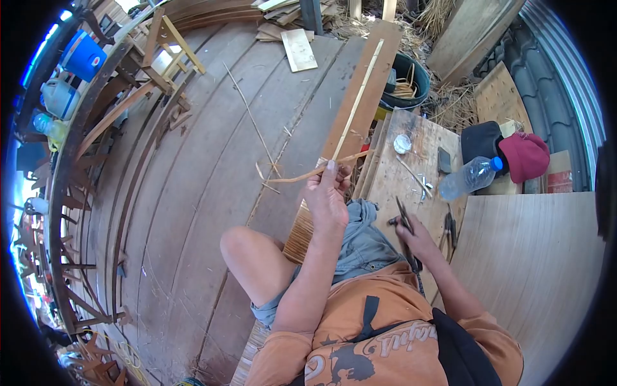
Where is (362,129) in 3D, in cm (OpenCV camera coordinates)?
(11.2, -12.8, 39.5)

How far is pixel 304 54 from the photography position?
1.063m

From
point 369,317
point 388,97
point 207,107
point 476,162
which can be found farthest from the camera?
point 207,107

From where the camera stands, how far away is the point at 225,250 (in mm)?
381

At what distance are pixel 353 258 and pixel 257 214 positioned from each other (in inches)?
24.12

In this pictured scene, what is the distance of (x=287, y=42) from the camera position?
41.97 inches

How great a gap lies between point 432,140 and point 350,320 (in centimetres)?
63.2

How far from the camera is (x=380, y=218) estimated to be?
0.562 m

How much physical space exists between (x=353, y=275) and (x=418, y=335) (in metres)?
0.225

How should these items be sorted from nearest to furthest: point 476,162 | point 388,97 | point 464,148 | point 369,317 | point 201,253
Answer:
point 369,317, point 476,162, point 464,148, point 388,97, point 201,253

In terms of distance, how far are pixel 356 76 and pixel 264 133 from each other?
700 mm

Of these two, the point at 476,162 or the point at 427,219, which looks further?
the point at 427,219

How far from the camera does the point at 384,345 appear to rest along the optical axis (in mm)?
185

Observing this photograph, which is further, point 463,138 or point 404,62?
point 404,62

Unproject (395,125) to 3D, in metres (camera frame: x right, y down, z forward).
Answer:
(0.299, -0.225, 0.622)

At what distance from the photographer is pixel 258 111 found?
1.020m

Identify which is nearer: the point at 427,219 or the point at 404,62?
the point at 427,219

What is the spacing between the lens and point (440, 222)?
0.542 meters

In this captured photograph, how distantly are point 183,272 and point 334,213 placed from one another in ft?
3.297

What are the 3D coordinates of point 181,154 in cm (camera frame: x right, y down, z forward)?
(-76.9, -21.2, 99.2)

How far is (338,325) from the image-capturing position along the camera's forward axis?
10.82 inches

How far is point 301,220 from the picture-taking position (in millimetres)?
459

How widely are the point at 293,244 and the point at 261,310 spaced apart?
181 millimetres
